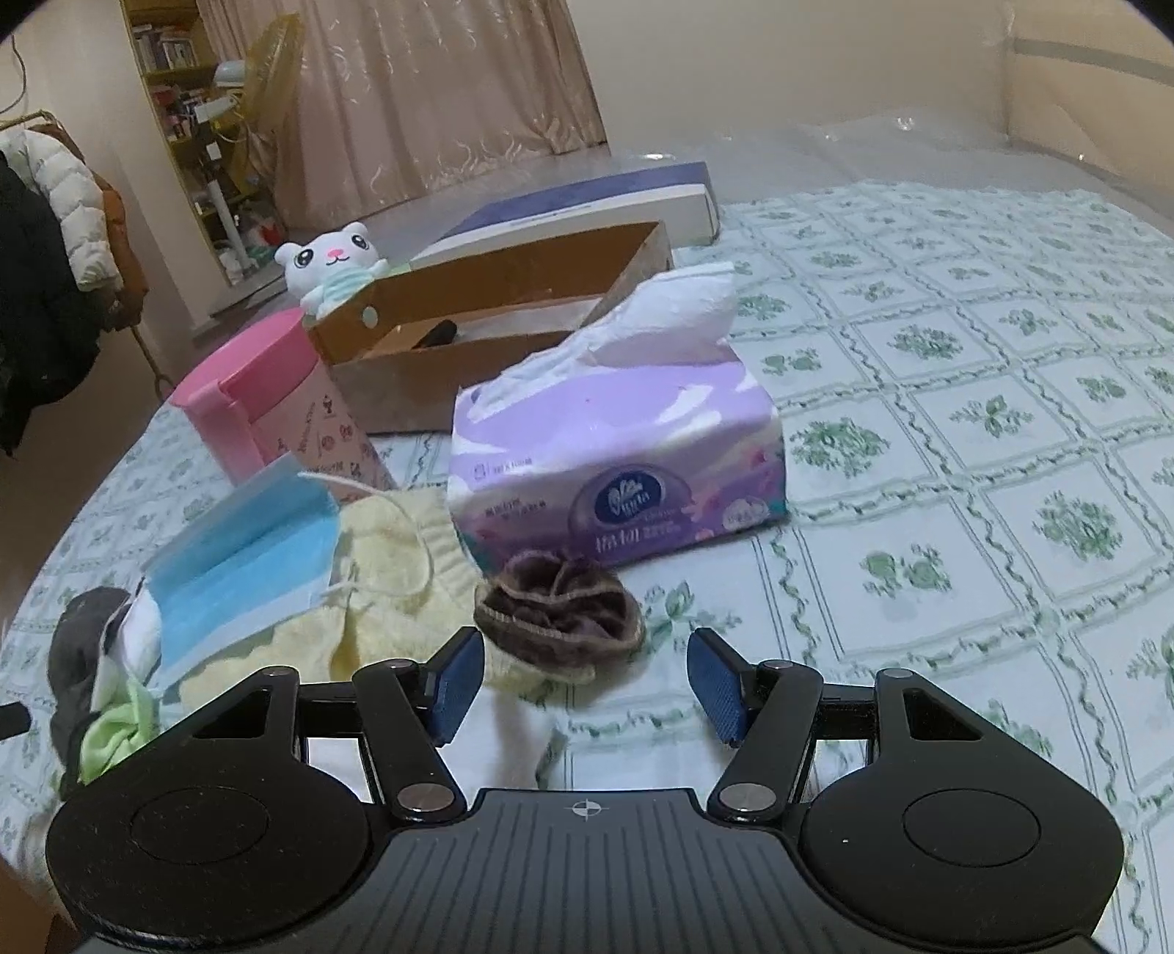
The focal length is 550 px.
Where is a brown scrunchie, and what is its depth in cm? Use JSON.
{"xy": [558, 610], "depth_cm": 18.6}
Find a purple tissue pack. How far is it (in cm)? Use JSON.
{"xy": [624, 456], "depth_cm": 20.6}
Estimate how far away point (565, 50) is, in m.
1.43
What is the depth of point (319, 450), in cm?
27.1
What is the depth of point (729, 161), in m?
0.87
